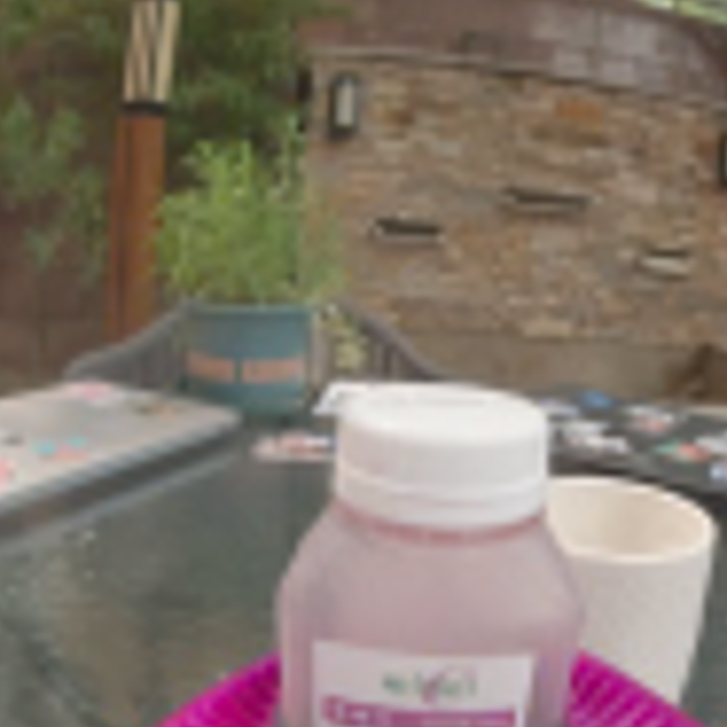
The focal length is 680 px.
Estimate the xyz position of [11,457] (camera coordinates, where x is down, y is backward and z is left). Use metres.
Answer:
(0.069, -0.473, 0.272)

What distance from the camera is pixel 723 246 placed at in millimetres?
3477

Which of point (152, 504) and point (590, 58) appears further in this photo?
point (590, 58)

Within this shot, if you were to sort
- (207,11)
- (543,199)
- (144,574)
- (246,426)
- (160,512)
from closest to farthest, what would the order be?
(144,574), (160,512), (246,426), (207,11), (543,199)

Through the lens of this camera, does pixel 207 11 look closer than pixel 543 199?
Yes

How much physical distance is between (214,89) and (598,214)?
6.722ft

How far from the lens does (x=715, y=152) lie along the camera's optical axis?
11.094 feet

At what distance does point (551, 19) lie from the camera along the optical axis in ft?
10.635

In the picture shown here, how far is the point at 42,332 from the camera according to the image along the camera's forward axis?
311.7 cm

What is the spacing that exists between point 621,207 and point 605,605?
140.85 inches

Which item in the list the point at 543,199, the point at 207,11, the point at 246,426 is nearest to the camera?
the point at 246,426

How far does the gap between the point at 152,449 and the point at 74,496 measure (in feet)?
0.290

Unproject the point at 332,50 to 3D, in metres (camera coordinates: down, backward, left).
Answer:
(-1.597, -3.237, 0.183)

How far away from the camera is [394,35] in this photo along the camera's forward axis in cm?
323.0

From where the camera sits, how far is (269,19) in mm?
2847

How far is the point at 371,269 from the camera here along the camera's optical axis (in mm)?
3449

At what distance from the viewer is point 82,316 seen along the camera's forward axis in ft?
10.200

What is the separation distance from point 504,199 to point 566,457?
3045 millimetres

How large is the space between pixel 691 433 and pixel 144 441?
51.5 cm

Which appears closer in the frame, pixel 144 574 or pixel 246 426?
pixel 144 574

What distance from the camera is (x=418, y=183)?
337.7 cm

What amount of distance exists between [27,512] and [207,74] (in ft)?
9.221

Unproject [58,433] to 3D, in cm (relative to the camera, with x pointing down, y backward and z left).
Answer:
(5.7, -53.9, 26.1)
